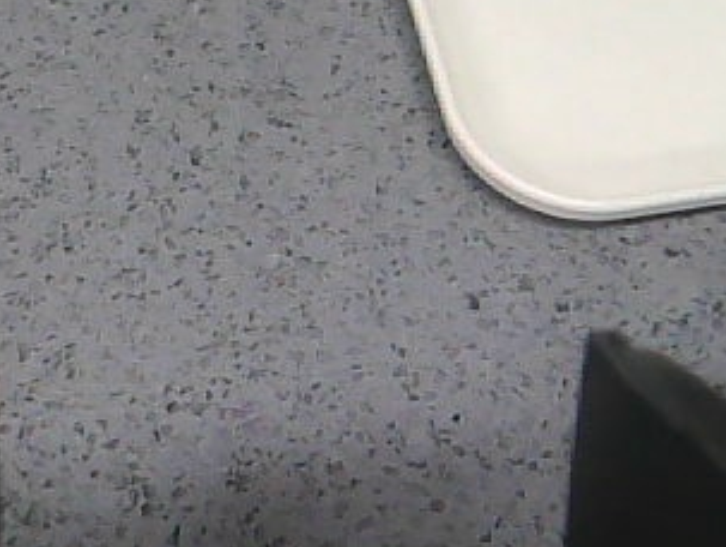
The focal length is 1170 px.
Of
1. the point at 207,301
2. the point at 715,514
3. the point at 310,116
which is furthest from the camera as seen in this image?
the point at 310,116

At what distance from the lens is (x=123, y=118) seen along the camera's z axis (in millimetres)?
289

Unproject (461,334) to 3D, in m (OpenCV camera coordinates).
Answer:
(0.022, 0.014, 0.272)

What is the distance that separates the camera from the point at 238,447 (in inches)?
10.06

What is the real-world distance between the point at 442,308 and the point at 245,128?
0.219 feet

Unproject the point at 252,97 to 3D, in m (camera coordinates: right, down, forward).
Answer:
(-0.028, -0.045, 0.295)

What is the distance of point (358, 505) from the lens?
25.3cm

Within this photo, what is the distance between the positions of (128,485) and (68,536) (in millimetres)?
15

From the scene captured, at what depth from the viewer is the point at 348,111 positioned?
296mm

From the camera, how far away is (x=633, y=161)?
0.30 meters

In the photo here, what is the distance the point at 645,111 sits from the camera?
0.30 m

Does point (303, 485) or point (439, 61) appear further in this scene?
point (439, 61)

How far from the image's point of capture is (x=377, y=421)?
261 mm

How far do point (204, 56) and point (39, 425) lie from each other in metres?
0.10

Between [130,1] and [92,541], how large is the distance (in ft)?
0.46

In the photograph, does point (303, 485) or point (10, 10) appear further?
point (10, 10)

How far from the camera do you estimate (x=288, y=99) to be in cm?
29.6

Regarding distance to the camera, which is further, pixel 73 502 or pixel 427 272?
pixel 427 272

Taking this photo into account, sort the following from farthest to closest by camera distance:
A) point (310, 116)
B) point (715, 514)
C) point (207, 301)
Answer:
point (310, 116), point (207, 301), point (715, 514)

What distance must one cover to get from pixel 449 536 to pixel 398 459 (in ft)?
0.06

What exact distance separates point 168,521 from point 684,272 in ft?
0.43

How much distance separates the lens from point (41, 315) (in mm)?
264

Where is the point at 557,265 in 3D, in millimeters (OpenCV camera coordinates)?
(46, -2, 282)
